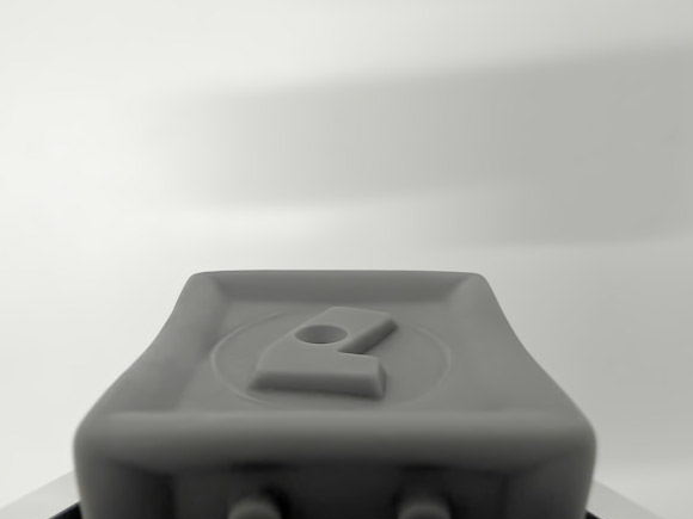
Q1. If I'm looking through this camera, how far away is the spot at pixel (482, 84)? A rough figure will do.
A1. about 236 mm

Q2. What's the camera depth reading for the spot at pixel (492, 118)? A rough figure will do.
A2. about 239 mm

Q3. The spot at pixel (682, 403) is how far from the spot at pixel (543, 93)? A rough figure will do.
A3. about 153 mm

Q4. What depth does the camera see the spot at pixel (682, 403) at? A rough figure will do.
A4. about 273 mm

